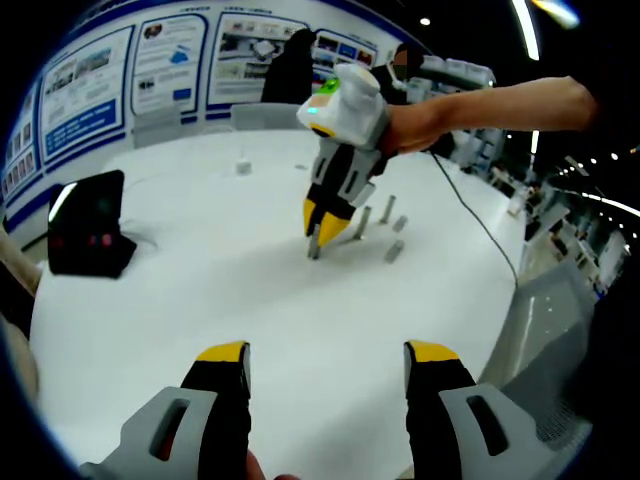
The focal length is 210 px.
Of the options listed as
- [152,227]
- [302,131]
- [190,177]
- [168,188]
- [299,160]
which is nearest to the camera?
[152,227]

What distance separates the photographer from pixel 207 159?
0.532m

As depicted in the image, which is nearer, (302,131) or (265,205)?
(265,205)

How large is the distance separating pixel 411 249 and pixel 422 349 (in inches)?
11.44

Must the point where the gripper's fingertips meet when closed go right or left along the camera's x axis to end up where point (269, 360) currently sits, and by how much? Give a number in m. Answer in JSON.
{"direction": "left", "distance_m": 0.054}

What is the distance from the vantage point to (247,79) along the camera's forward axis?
1.472 m

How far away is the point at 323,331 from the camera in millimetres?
210

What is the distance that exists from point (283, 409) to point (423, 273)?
27.3 centimetres

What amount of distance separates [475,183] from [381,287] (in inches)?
50.81

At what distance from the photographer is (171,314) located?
18.1 centimetres

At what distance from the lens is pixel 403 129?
0.188 meters

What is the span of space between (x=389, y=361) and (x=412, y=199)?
46.2cm

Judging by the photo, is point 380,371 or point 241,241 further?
point 241,241

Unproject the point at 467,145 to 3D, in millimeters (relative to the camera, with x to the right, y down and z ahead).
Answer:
(1652, -1143, 1830)

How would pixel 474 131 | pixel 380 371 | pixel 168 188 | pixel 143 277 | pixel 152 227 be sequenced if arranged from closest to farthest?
pixel 380 371 < pixel 143 277 < pixel 152 227 < pixel 168 188 < pixel 474 131

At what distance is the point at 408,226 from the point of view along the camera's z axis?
1.360ft

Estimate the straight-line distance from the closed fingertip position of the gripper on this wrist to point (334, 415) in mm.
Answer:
94

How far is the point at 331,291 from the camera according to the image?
253 mm

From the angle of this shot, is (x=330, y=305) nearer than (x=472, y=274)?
Yes

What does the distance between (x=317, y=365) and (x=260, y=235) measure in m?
0.204

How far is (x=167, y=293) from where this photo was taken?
0.198 metres

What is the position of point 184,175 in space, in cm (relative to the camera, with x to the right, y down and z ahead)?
(-35.1, -17.5, 43.3)

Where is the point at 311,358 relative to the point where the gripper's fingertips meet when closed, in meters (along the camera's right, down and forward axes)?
(-0.015, 0.051, 0.068)

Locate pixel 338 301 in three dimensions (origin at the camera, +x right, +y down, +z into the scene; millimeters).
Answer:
(18, 66, 243)

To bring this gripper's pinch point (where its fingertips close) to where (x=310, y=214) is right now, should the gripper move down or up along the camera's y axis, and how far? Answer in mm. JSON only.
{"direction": "up", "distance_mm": 96}

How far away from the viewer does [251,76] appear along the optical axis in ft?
4.815

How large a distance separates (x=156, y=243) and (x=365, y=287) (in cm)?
31.5
